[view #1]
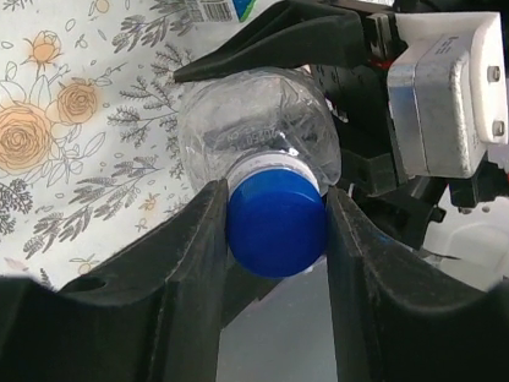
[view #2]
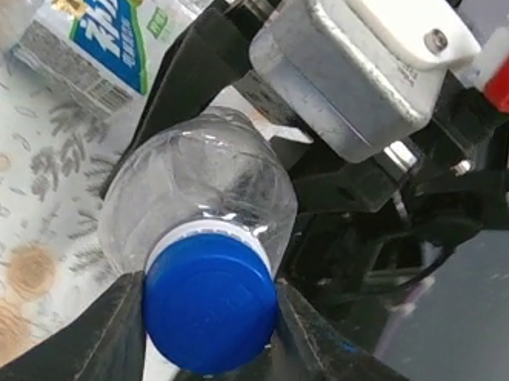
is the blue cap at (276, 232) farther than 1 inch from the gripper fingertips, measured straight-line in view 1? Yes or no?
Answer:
No.
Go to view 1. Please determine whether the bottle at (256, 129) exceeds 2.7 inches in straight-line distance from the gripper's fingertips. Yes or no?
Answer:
No.
